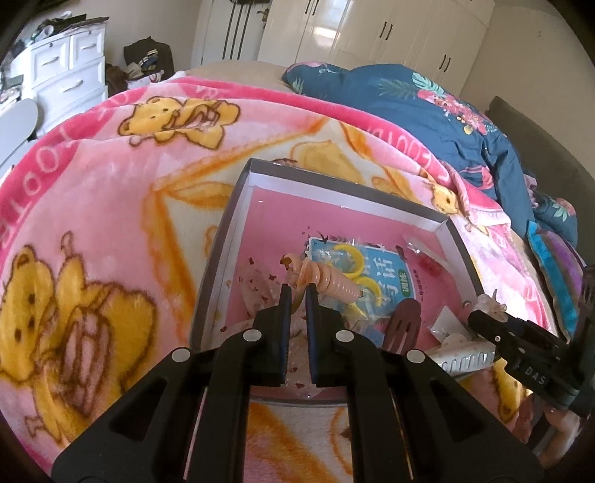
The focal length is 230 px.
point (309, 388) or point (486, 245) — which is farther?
point (486, 245)

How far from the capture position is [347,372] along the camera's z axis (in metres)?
0.06

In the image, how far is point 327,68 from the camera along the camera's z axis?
63.6 cm

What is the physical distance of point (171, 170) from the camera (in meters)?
0.24

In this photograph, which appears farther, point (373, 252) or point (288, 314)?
point (373, 252)

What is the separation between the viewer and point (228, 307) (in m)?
0.17

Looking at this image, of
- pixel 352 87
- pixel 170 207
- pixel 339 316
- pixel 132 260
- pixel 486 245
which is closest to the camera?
pixel 339 316

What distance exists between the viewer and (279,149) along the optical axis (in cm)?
34.4

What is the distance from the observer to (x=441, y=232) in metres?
0.30

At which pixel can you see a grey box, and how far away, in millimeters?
[220, 256], 172 millimeters

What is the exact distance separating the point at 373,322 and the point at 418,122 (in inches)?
18.18

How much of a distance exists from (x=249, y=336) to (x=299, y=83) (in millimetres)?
781

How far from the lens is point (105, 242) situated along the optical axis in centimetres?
16.0

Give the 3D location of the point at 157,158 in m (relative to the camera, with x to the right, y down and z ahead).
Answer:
(-0.186, -0.104, 0.250)

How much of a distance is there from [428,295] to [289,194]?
0.20m

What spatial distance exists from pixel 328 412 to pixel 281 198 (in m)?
0.22

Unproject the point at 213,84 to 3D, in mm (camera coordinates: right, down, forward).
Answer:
(-202, -368, 437)

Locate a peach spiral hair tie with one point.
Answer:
(329, 279)

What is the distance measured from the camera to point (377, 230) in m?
0.28
